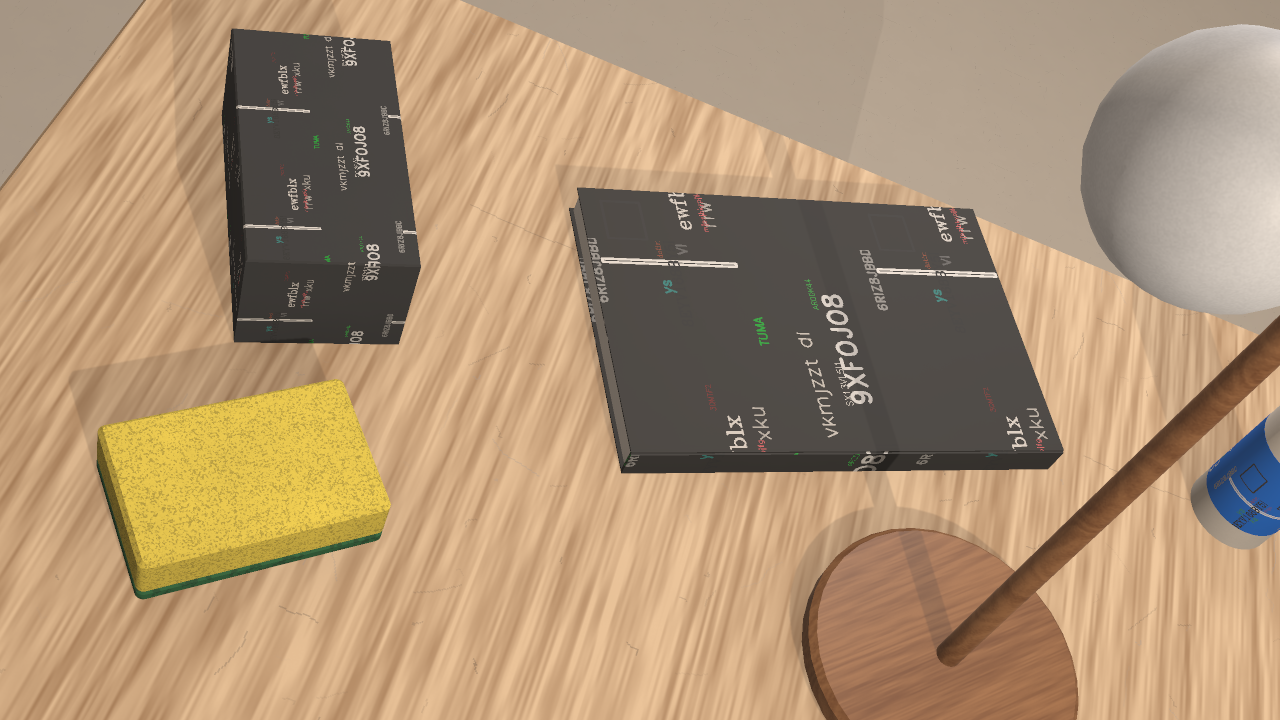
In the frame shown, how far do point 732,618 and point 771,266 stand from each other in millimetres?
198

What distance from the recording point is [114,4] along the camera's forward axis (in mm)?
2029

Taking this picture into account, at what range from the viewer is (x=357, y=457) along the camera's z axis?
0.655 metres

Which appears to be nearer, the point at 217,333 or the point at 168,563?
the point at 168,563

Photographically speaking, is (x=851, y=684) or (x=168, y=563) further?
(x=851, y=684)

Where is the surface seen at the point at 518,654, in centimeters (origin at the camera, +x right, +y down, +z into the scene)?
(-5.1, 12.4, 65.7)

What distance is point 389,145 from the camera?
717 mm

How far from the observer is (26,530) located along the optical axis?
0.626 m

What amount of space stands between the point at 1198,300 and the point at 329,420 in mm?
404

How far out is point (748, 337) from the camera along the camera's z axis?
77.2 centimetres

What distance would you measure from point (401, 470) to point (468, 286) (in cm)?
11.2

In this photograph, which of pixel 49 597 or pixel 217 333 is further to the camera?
pixel 217 333

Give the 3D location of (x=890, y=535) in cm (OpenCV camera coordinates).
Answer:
(11.8, 8.3, 73.2)

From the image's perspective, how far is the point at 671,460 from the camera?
2.371 feet

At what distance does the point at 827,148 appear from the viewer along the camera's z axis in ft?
7.448

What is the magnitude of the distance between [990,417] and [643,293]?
188 millimetres

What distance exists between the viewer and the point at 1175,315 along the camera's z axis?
899mm
